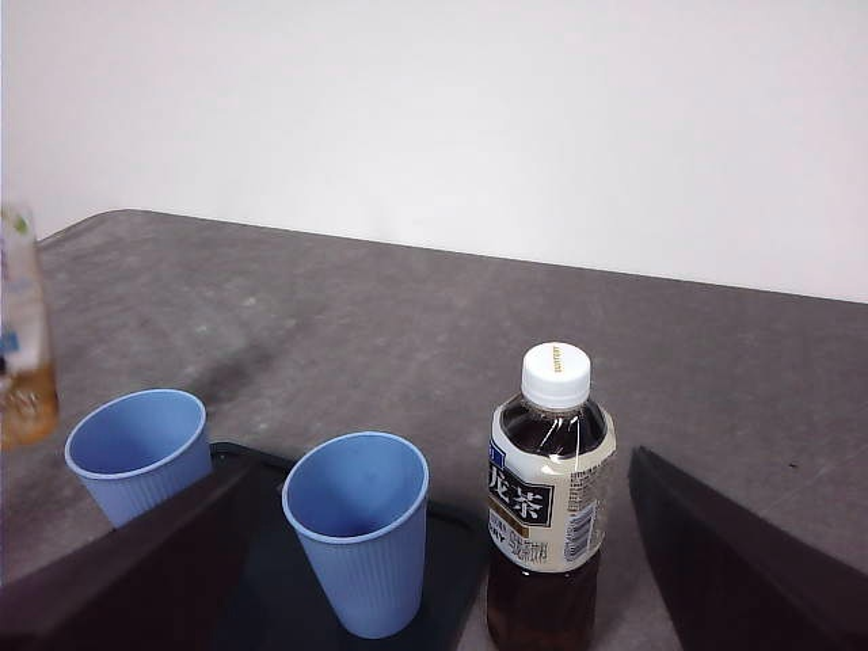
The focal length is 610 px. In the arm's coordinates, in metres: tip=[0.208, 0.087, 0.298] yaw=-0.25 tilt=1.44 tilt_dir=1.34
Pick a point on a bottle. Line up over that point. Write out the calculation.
Bottle: at (552, 437)
Spot straight below the gripper: below the picture
Offset right in the picture ≈ 0.039 m
Offset up in the picture ≈ 0.125 m
Picture right, in the arm's axes = (cos(yaw), sin(yaw)) = (cos(-0.25), sin(-0.25)) = (0.969, -0.247)
Picture up, in the arm's axes = (-sin(yaw), cos(yaw)) = (0.247, 0.969)
Move = offset right × picture right + offset up × picture up = 0.039 × (0.969, -0.247) + 0.125 × (0.247, 0.969) = (0.069, 0.111) m
New position = tip + move = (0.208, 0.087) + (0.069, 0.111) = (0.277, 0.198) m
Distance to move = √(0.069² + 0.111²) = 0.131 m
Lined up before moving (within 0.02 m)? 0.131 ≥ 0.02, so no
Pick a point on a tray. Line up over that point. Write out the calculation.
Tray: at (278, 609)
Spot straight below the gripper: below the picture
Offset right in the picture ≈ -0.132 m
Offset up in the picture ≈ 0.169 m
Picture right, in the arm's axes = (cos(yaw), sin(yaw)) = (cos(-0.25), sin(-0.25)) = (0.969, -0.247)
Picture up, in the arm's axes = (-sin(yaw), cos(yaw)) = (0.247, 0.969)
Move = offset right × picture right + offset up × picture up = -0.132 × (0.969, -0.247) + 0.169 × (0.247, 0.969) = (-0.086, 0.196) m
New position = tip + move = (0.208, 0.087) + (-0.086, 0.196) = (0.122, 0.283) m
Distance to move = √((-0.086)² + 0.196²) = 0.214 m
Lined up before moving (within 0.02 m)? 0.214 ≥ 0.02, so no
